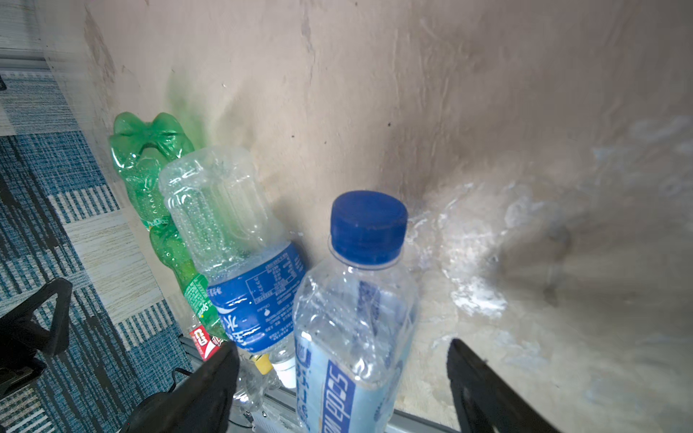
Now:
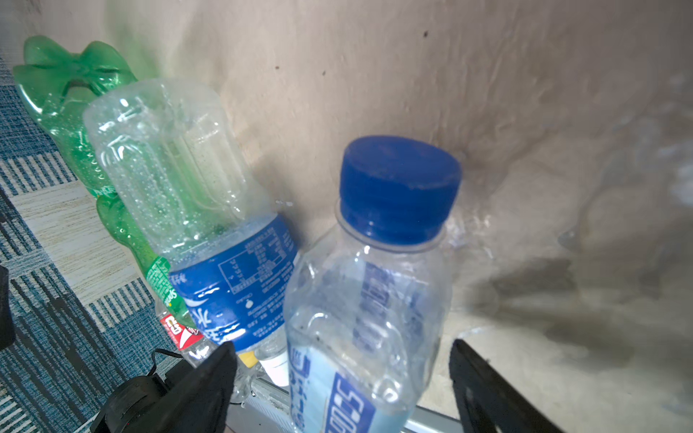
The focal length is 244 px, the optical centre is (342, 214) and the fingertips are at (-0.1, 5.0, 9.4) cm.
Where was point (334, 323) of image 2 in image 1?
[327, 322]
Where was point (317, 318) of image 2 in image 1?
[316, 318]
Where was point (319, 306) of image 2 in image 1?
[317, 310]
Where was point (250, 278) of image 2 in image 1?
[268, 292]
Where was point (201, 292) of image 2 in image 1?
[232, 301]
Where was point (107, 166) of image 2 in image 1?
[171, 208]
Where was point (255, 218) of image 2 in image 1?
[273, 245]
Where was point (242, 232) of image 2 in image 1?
[263, 256]
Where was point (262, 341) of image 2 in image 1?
[276, 344]
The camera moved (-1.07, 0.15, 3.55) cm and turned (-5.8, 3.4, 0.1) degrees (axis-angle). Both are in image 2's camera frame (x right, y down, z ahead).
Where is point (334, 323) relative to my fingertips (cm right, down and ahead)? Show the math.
Match in image 1: (327, 322)
Lens distortion: small
Without the rotation = (327, 322) rotated by (5.8, -3.4, -0.1) degrees = (313, 294)
Shift in y = 294 - 323 = -29 px
Pixels from centre = 294 - 214 = 80 px
Depth = (focal length * move down - pixels from centre * move ahead) / shift = (244 * 0.15 - 80 * 3.55) / (-29) = (36.6 - 284) / (-29) = -247.4 / (-29) = 8.5 cm
Right of the camera ~ -0.3 cm
Down from the camera ~ 3.6 cm
Offset = (right, down, depth) - fingertips = (-0.3, 3.6, 8.5) - (-0.1, 5.0, 9.4) = (-0.2, -1.4, -0.9) cm
Would closing now pinch that exact spot? maybe
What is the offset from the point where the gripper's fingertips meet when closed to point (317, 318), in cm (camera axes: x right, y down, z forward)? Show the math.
Match in image 1: (316, 318)
Lens distortion: small, but non-square pixels can throw off triangulation
Depth ~ 8.1 cm
Right of the camera ~ -0.8 cm
Down from the camera ~ 3.2 cm
Offset = (right, down, depth) - fingertips = (-0.8, 3.2, 8.1) - (-0.1, 5.0, 9.4) = (-0.7, -1.8, -1.3) cm
Would closing now pinch that exact spot? no
